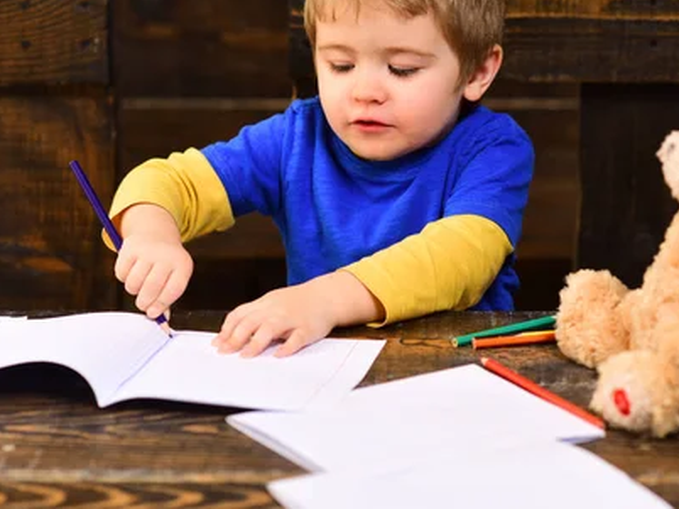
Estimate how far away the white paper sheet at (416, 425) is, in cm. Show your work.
Edge pixels: (229, 418), (602, 436)
Actual size across the line of sight ≈ 24.3 cm
Size in pixels = √((602 − 229)² + (436 − 418)²) = 373 px
Focal length ≈ 2410 px
Depth = focal length × actual size ÷ size in pixels = 2410 × 24.3 ÷ 373 = 157.0 cm
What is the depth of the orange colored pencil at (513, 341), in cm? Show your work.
Edge pixels: (471, 345), (555, 335)
Actual size across the line of sight ≈ 6.1 cm
Size in pixels = √((555 − 471)² + (345 − 335)²) = 85 px
Depth = focal length × actual size ÷ size in pixels = 2410 × 6.1 ÷ 85 = 173.0 cm
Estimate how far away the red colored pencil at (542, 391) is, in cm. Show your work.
Edge pixels: (480, 359), (605, 427)
Actual size across the line of sight ≈ 9.6 cm
Size in pixels = √((605 − 480)² + (427 − 359)²) = 142 px
Depth = focal length × actual size ÷ size in pixels = 2410 × 9.6 ÷ 142 = 162.9 cm
